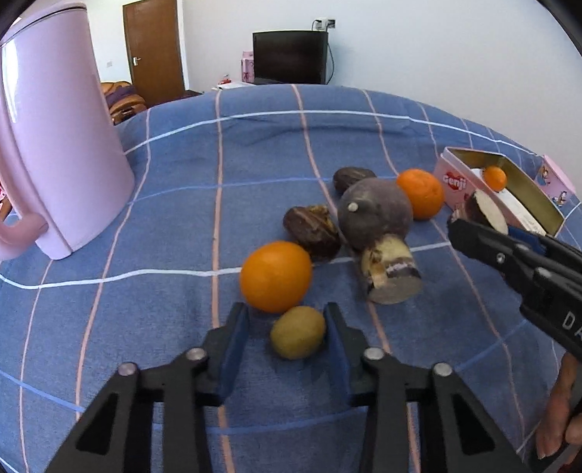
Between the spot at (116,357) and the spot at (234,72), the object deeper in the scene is the spot at (234,72).
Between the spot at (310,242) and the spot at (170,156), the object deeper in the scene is the spot at (170,156).
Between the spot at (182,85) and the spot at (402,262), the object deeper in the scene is the spot at (182,85).
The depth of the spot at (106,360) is 8.9 centimetres.
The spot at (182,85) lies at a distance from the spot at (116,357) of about 437.6 centimetres.
